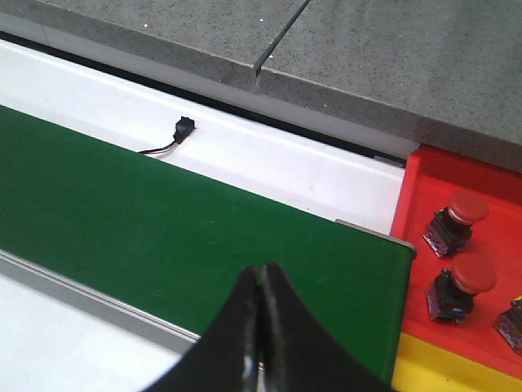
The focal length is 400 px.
Prompt: How far does the red button at <474, 273> sit to either side of the jaws? A rough figure will do.
Response: 18 cm right

Prompt: Distance from the jaw tips to the red button at <474, 273> along the approach axis? A rough figure will do.
Response: About 20 cm

